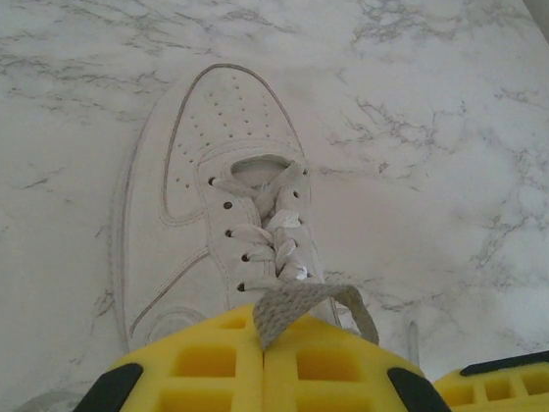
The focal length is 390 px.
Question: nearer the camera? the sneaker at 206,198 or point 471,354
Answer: the sneaker at 206,198

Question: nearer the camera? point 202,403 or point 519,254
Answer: point 202,403

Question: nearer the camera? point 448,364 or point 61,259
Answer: point 61,259

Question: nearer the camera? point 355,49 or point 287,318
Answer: point 287,318

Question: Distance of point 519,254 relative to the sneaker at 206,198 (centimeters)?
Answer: approximately 31.4 cm

